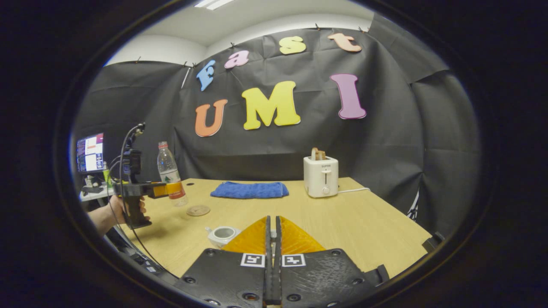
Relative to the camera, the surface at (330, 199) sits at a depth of 47.0 cm.
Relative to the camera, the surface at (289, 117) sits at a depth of 73.0 cm.
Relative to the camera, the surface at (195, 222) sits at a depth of 32.2 cm.
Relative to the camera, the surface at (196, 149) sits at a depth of 92.5 cm.
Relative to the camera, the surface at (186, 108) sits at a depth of 97.9 cm.
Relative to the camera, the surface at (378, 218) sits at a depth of 26.2 cm.
